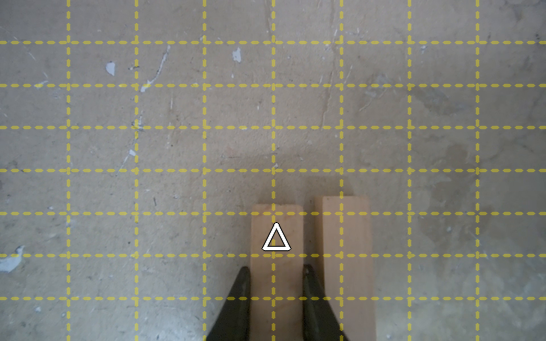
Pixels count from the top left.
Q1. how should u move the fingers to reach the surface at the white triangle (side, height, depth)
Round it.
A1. 0.00 m to the right, then 0.02 m up, then 0.01 m forward

